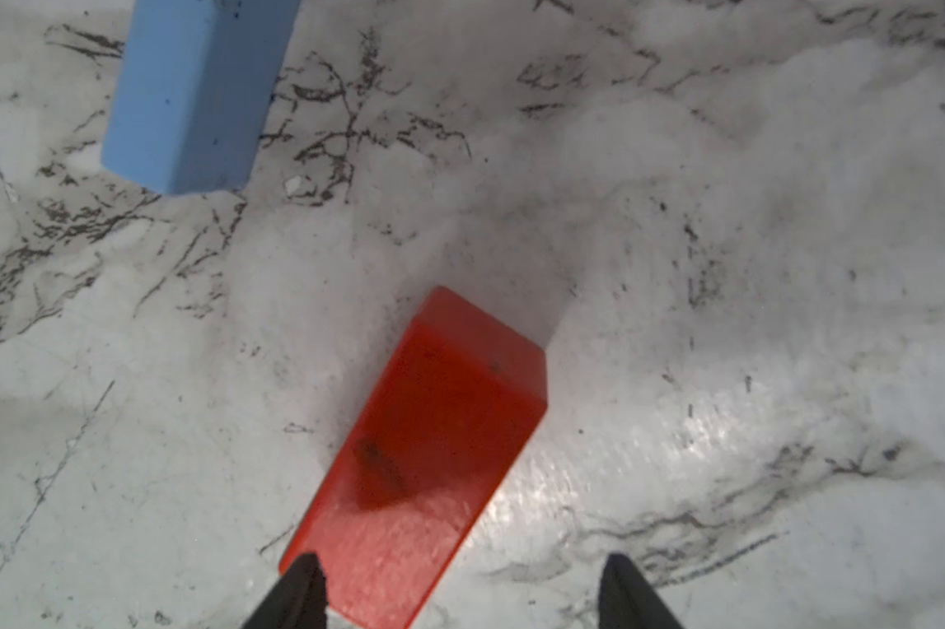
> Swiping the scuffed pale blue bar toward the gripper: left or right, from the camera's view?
Right
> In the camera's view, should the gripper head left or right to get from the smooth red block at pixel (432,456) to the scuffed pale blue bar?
Left
